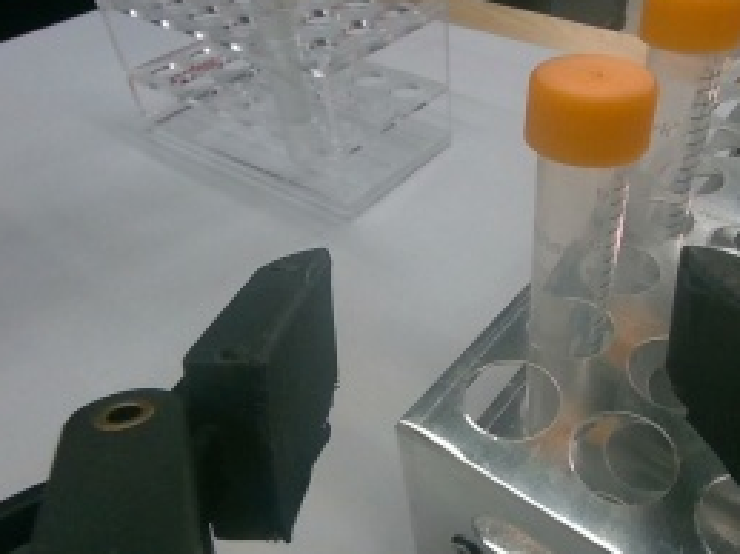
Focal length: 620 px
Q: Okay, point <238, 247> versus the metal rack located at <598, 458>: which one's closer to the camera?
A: The metal rack located at <598, 458>
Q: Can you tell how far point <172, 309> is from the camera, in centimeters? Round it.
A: 26 centimeters
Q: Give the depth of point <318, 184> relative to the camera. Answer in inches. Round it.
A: 11 inches
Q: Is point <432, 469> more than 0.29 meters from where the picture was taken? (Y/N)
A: N
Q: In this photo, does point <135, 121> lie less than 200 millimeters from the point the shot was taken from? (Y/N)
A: N
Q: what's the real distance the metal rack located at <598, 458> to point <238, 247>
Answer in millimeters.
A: 207 millimeters
